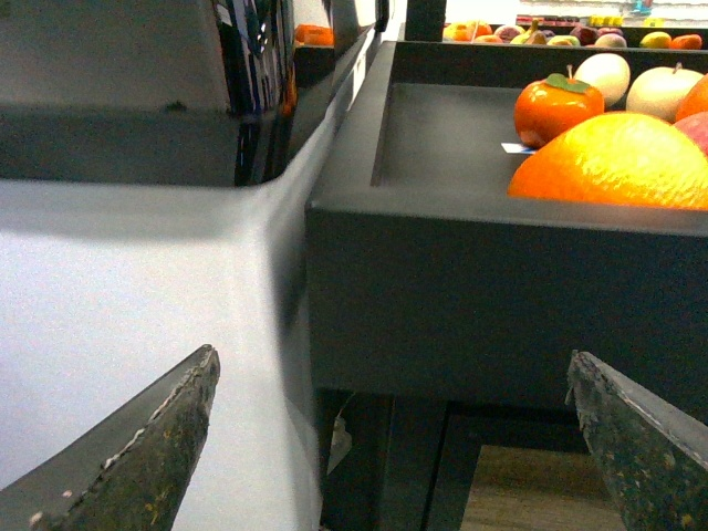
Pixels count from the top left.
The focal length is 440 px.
If a tool sits on the right side of the persimmon near <553, 107> in the camera's view and pushes it sideways, will the persimmon near <553, 107> move away from the gripper?

no

Hooking the persimmon near <553, 107> and towing it leftward across the picture would take it which way, toward the centre or away from the centre?

toward the centre

